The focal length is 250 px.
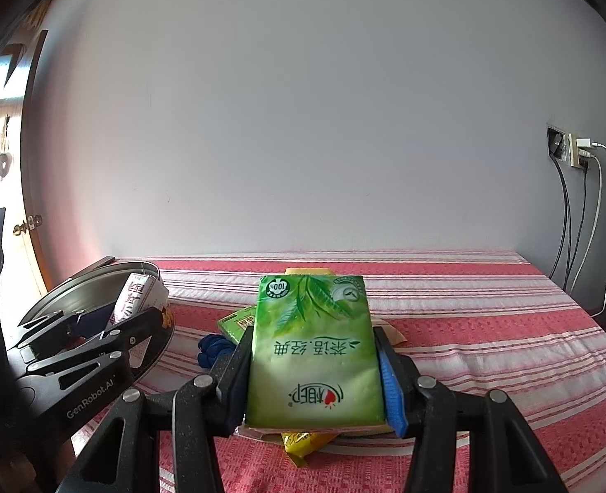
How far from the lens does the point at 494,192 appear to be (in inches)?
15.35

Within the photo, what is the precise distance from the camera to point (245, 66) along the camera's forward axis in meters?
0.395

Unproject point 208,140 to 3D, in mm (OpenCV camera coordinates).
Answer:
(-190, -217, 458)

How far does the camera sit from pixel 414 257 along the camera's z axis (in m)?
0.428

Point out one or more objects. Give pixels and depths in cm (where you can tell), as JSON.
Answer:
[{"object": "tin", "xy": [103, 276], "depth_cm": 33.4}, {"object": "socket", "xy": [574, 151]}, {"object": "green tissue pack", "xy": [314, 345], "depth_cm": 9.2}]

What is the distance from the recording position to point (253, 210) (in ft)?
1.613

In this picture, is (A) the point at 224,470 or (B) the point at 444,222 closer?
(A) the point at 224,470

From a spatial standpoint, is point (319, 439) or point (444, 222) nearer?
point (319, 439)

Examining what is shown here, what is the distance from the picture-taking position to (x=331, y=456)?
12.4 centimetres

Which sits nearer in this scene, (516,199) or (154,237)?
(516,199)

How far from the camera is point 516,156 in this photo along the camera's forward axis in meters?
0.353

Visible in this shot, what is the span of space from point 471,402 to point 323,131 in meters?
0.443

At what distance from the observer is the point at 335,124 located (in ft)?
1.348

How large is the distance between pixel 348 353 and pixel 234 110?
482 millimetres

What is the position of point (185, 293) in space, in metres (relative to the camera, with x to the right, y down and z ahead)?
(-0.189, 0.072, 0.372)

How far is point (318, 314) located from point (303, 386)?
0.099ft

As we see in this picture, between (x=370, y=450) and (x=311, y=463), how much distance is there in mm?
41

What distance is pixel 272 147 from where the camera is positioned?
445 mm
